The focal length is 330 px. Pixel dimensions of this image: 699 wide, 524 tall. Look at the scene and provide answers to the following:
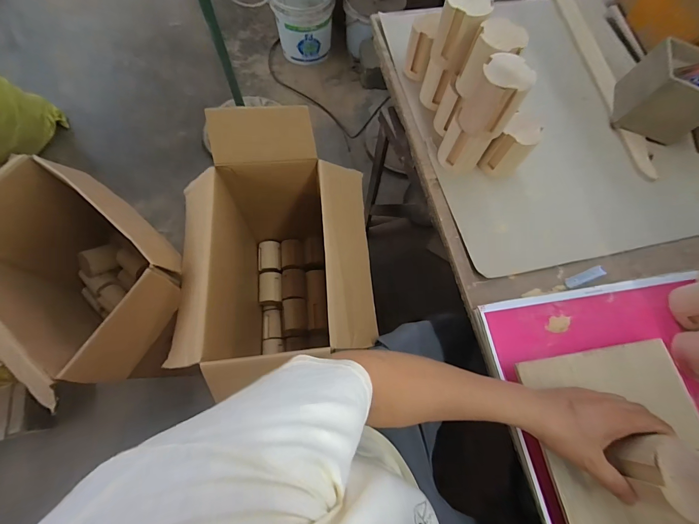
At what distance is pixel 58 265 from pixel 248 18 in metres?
1.571

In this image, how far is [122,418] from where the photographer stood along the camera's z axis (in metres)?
1.011

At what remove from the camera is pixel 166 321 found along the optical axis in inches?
28.85

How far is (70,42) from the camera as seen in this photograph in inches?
63.27

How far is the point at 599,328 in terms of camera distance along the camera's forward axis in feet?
1.725

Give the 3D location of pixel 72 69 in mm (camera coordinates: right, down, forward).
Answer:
(-1313, -914, 1545)

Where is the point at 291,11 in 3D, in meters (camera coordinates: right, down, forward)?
(-0.253, -1.103, 1.434)

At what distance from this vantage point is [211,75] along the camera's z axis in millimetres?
1554

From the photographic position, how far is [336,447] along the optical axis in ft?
0.725

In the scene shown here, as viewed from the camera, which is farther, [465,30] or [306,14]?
[306,14]

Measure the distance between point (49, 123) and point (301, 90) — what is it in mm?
1106

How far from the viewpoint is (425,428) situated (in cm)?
59.0

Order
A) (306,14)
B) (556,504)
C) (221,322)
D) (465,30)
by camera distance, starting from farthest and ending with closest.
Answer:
1. (306,14)
2. (221,322)
3. (465,30)
4. (556,504)

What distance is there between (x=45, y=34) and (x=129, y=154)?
843 millimetres

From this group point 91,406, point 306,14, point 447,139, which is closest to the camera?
point 447,139

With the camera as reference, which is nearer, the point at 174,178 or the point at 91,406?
the point at 91,406

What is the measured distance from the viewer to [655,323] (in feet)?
1.758

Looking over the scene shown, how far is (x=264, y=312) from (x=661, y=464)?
102.9 centimetres

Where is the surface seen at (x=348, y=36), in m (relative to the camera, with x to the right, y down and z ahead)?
(-0.006, -1.100, 1.592)

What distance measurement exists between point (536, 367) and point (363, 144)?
3.989 feet

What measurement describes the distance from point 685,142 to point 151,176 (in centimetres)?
175.0

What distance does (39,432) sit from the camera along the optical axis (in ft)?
3.232

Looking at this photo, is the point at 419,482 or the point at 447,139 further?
the point at 447,139
